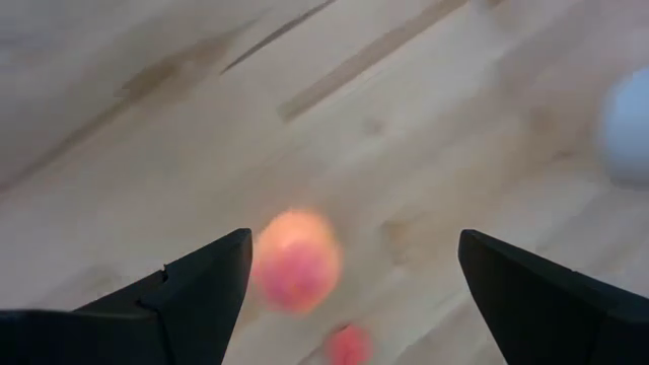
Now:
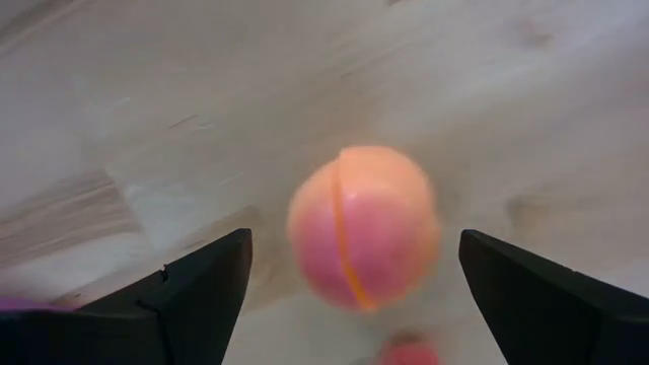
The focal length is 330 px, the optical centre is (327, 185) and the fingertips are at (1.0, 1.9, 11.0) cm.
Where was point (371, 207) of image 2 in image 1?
[294, 249]
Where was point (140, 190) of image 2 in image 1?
[125, 268]
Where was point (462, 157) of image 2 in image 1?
[347, 202]
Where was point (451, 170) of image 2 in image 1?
[343, 211]
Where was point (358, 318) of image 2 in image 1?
[304, 321]
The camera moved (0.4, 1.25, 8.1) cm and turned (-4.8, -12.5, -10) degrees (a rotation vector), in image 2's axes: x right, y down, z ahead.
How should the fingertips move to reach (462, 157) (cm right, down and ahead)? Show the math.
In image 1: (347, 202)
Lens distortion: small
With the camera's turn undone = (347, 202) rotated by (4.8, 12.5, 10) degrees = (420, 184)
Parallax in x = 420 − 462 = -42 px
Pixels from centre = 420 − 327 = 93 px
Depth = (focal length × move right − pixels from centre × move ahead) / parallax = (330 × 0.4 − 93 × 8.1) / (-42) = (132 − 753.3) / (-42) = -621.3 / (-42) = 14.8 cm
Right of the camera = (x − centre x) × depth / focal length = (462 − 327) × 14.8 / 330 = 6.1 cm
Down from the camera = (y − centre y) × depth / focal length = (157 − 185) × 14.8 / 330 = -1.3 cm
Offset = (right, down, depth) − fingertips = (6.1, -1.3, 14.8) − (1.0, 1.9, 11.0) = (5.1, -3.2, 3.8) cm
Would the fingertips close on that exact spot? no
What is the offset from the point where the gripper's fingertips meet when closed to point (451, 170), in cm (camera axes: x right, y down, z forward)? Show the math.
In image 1: (343, 211)
Lens distortion: small
With the camera's turn undone = (343, 211) rotated by (4.8, 12.5, 10) degrees = (414, 193)
Parallax in x = 414 − 451 = -37 px
Pixels from centre = 414 − 327 = 87 px
Depth = (focal length × move right − pixels from centre × move ahead) / parallax = (330 × 0.4 − 87 × 8.1) / (-37) = (132 − 704.7) / (-37) = -572.7 / (-37) = 15.5 cm
Right of the camera = (x − centre x) × depth / focal length = (451 − 327) × 15.5 / 330 = 5.8 cm
Down from the camera = (y − centre y) × depth / focal length = (170 − 185) × 15.5 / 330 = -0.7 cm
Offset = (right, down, depth) − fingertips = (5.8, -0.7, 15.5) − (1.0, 1.9, 11.0) = (4.8, -2.6, 4.5) cm
Would the fingertips close on that exact spot? no
